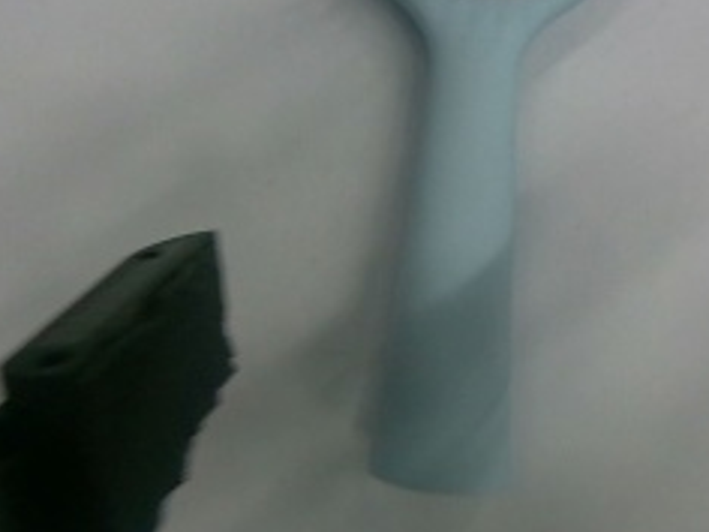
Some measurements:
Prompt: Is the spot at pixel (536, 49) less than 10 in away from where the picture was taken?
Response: Yes

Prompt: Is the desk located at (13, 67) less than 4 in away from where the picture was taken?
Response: No

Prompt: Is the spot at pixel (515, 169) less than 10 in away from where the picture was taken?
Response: Yes

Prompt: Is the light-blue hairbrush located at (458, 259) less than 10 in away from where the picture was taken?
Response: Yes

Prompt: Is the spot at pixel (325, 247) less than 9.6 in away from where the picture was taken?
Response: Yes

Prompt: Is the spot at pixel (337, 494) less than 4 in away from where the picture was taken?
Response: No

